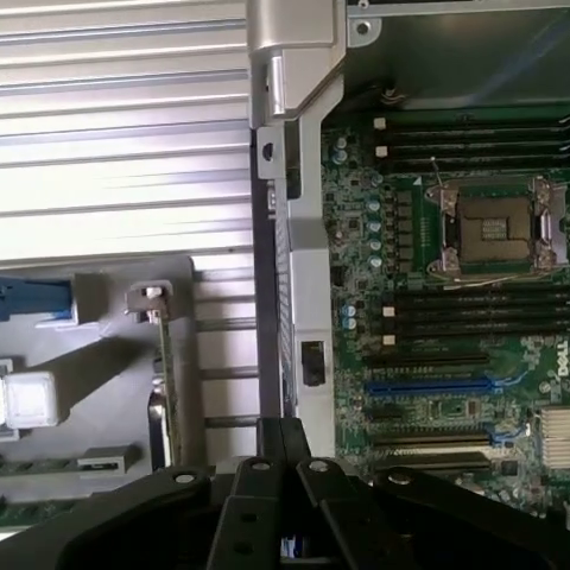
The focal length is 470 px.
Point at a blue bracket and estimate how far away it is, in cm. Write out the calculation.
Location: (0, 297)
Opposite edges: (10, 278), (10, 316)
Size in pixels = 316 - 278 = 38 px
Real size ~ 2.1 cm
Distance from the camera = focal length * real size / size in pixels = 470 * 2.1 / 38 = 26.0 cm
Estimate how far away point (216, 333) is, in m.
0.379
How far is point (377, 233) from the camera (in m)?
0.351
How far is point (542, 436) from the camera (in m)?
0.350
